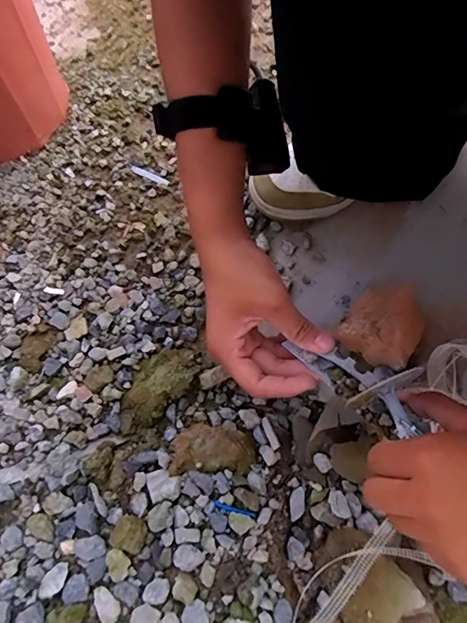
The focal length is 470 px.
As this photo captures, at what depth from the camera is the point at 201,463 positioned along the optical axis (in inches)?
15.08

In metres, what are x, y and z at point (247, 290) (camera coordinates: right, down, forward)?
(0.010, -0.015, 0.332)

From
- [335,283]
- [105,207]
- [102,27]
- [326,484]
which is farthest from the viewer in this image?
[102,27]

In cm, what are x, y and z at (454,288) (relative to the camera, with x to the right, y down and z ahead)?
(22.7, -2.4, 48.1)

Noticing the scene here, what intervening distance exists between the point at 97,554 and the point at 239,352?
0.20m

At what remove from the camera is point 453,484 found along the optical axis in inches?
9.25

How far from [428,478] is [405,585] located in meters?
0.16

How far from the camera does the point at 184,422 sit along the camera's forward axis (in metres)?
0.43

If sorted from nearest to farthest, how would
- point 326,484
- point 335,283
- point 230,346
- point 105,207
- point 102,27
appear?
point 230,346 → point 326,484 → point 335,283 → point 105,207 → point 102,27

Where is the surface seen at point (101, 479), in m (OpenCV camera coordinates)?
(-0.111, 0.141, 0.393)

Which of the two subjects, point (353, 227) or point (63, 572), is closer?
point (63, 572)

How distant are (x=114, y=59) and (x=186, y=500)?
60.3 cm

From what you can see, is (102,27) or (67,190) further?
(102,27)

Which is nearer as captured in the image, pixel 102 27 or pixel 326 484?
pixel 326 484

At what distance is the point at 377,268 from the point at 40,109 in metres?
0.44

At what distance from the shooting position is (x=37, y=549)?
36.9 cm

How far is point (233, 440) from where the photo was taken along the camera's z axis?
390 millimetres

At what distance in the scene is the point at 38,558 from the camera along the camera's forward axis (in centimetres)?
36.8

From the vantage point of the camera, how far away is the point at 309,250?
508mm

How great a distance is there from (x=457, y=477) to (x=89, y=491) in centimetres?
28.9

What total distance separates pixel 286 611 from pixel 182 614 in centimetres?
7.6

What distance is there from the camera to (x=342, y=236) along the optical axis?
0.52 m

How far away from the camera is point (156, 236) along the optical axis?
530 millimetres
